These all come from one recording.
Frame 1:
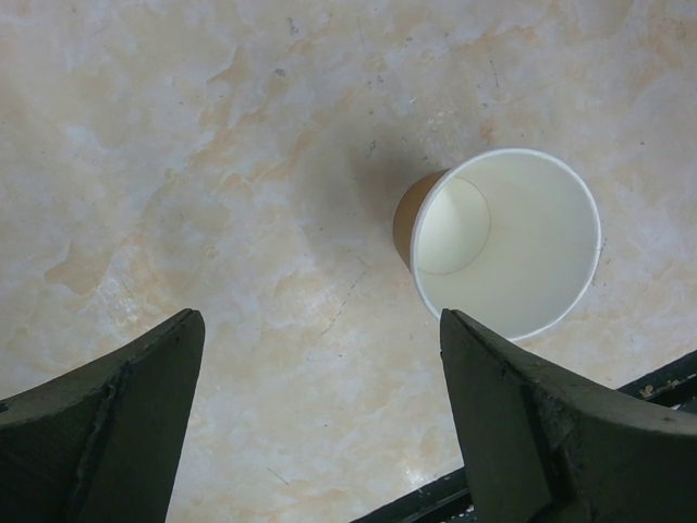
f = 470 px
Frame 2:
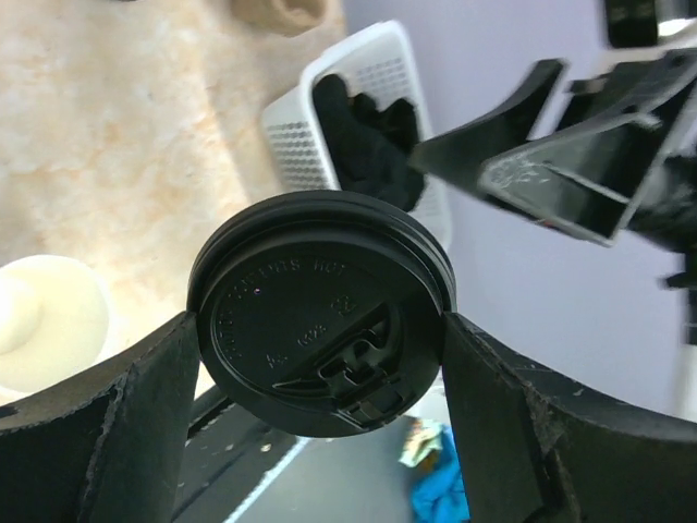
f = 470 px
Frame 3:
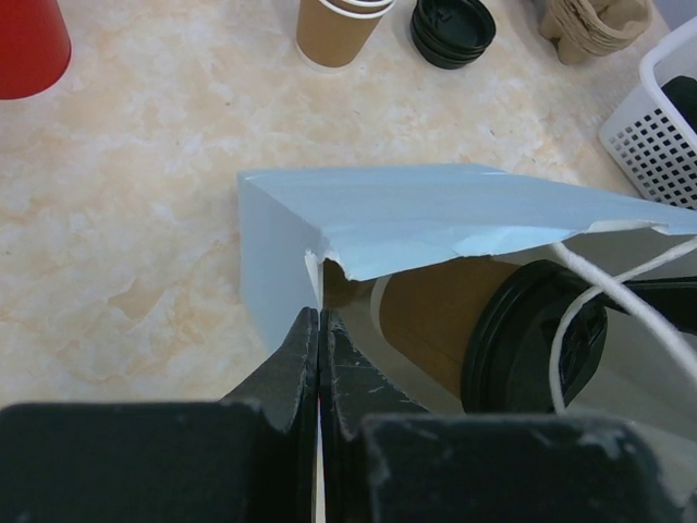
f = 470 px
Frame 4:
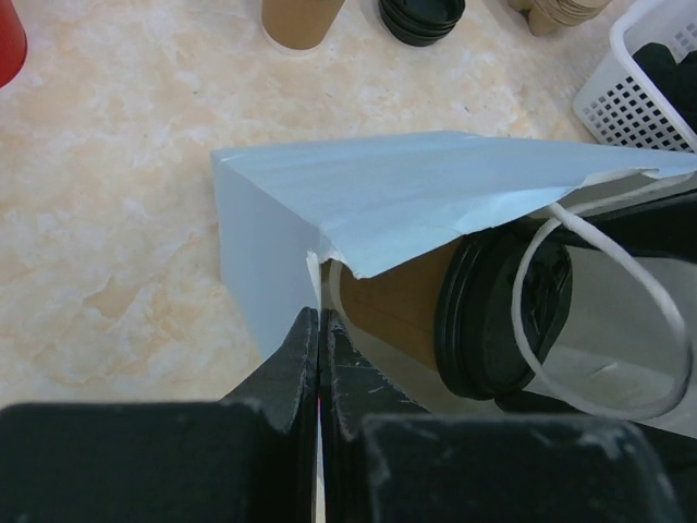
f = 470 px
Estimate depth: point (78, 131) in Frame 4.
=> ~14.9 inches
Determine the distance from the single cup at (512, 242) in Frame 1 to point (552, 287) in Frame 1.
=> ~2.0 inches
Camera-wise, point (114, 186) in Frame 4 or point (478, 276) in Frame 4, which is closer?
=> Point (478, 276) in Frame 4
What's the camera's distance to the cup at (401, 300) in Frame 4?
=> ~8.9 inches
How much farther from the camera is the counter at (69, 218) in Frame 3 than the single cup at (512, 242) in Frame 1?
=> 3.3 inches
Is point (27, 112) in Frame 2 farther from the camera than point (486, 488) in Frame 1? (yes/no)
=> Yes
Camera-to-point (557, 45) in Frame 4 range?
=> ~23.6 inches
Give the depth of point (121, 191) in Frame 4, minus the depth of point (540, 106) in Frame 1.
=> 3.2 inches
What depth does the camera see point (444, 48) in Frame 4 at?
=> ~21.2 inches
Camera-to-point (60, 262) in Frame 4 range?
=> ~13.7 inches
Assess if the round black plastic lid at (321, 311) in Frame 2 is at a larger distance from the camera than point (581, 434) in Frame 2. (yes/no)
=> Yes
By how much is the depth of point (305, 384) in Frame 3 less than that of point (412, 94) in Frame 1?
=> 7.6 inches
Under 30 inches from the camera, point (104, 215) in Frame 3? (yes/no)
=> Yes
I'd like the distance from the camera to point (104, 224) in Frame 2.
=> ~15.8 inches
